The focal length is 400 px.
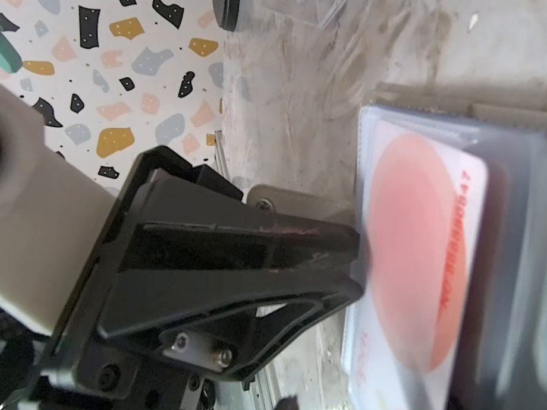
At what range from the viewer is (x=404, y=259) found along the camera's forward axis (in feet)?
0.325

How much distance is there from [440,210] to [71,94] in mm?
679

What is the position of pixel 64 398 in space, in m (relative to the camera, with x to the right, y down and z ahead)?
(-0.064, 0.058, 0.152)

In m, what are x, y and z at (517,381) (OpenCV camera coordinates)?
(0.054, 0.037, 0.079)

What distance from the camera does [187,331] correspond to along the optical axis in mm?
159

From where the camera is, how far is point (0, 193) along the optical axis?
0.423ft

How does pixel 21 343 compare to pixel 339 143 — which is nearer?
pixel 339 143

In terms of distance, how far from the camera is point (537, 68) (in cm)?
7.0

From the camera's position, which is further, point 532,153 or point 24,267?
point 24,267

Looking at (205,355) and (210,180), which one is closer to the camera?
(205,355)

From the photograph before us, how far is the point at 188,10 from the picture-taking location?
619mm

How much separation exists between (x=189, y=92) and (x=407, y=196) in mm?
629

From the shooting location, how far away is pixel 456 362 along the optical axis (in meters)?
0.086

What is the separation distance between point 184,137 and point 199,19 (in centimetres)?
18.1

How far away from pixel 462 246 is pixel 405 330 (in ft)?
0.112

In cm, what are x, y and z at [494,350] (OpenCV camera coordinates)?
(4.9, 3.0, 8.0)

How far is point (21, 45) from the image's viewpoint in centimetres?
62.2

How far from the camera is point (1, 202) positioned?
12.9 cm

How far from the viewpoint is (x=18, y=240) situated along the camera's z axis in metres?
0.149

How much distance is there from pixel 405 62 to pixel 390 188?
0.041 metres

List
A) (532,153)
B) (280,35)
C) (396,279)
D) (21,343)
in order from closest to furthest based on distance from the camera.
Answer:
(532,153), (396,279), (21,343), (280,35)

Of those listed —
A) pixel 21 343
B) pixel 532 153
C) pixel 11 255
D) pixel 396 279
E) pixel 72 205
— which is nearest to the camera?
pixel 532 153

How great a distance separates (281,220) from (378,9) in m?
0.077
